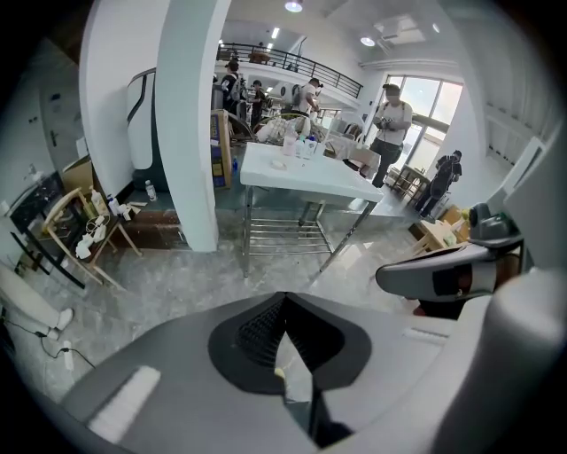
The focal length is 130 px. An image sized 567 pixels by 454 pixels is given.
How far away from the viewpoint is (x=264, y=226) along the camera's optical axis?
132.0 cm

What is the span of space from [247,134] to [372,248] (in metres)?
2.112

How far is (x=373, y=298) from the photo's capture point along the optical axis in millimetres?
1051

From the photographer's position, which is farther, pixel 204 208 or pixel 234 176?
pixel 234 176

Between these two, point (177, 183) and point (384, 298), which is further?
point (384, 298)

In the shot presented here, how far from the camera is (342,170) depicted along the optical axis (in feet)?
2.609

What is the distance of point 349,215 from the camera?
1424 mm

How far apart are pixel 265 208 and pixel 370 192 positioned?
81.1 centimetres

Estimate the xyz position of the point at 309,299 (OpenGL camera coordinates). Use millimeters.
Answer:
(19, -52, -90)

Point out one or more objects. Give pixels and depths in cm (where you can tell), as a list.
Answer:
- white column (191, 133): 47.2 cm
- white table (305, 175)

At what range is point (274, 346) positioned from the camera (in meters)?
0.084

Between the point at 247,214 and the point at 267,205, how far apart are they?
64.7cm

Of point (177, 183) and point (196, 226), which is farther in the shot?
point (196, 226)

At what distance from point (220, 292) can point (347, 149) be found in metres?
1.954

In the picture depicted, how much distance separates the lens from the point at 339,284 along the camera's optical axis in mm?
1109

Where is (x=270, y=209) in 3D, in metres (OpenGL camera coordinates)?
(-0.112, 0.158, -1.160)

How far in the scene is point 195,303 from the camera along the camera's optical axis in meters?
0.748

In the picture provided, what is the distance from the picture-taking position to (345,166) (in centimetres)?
86.6
